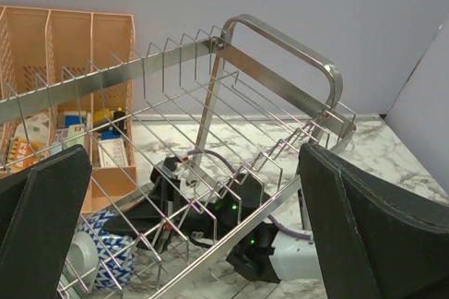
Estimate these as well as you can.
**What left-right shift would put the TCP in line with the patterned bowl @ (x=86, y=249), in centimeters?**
left by 15.9cm

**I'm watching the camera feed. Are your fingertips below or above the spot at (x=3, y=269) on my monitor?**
above

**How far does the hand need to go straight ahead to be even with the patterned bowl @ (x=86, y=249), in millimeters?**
80mm

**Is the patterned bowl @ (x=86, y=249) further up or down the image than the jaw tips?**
down

